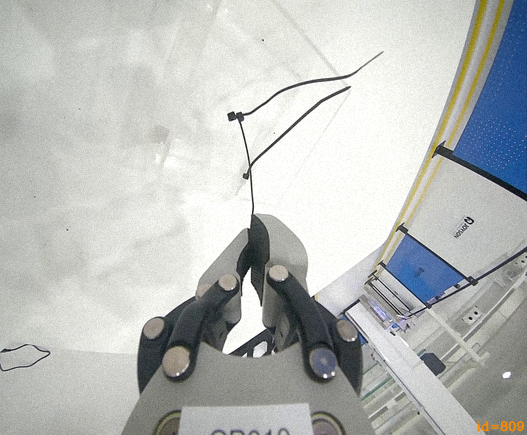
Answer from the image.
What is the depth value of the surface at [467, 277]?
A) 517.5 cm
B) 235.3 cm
B)
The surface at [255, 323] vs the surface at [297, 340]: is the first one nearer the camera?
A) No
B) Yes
A)
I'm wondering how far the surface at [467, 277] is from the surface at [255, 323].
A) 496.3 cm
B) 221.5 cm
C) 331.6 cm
C)
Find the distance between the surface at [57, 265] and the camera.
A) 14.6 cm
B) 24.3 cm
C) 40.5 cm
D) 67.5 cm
A)
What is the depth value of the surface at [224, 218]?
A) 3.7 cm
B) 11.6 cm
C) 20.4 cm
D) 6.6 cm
C)
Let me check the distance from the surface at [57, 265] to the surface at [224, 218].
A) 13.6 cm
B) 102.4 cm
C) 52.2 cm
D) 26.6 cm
A)
